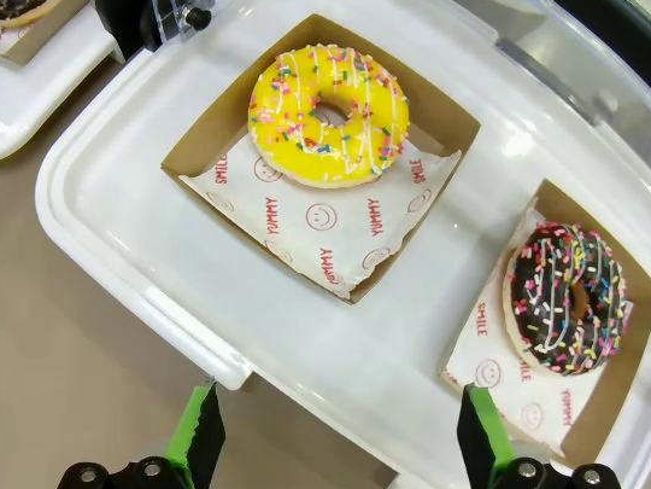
The 3D distance between the yellow sprinkled donut at 327,114 and the surface at 531,321 comes to 17 cm.
Looking through the camera, the surface at 461,275 is about 26 cm away.
The yellow sprinkled donut at 327,114 lies at roughly 26 cm from the camera.
